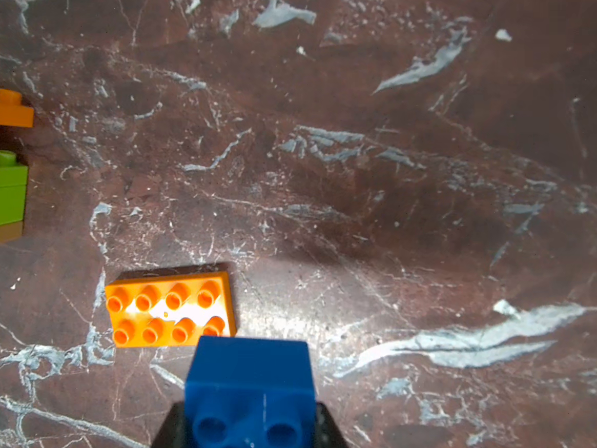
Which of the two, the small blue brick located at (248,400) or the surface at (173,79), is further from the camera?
surface at (173,79)
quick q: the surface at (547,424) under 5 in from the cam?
no
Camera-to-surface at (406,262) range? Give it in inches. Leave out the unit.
6.3
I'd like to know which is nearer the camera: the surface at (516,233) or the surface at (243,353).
surface at (243,353)
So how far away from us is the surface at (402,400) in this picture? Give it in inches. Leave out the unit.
6.8
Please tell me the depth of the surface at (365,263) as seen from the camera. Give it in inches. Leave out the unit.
6.4
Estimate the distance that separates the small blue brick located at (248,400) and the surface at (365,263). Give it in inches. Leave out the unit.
3.6
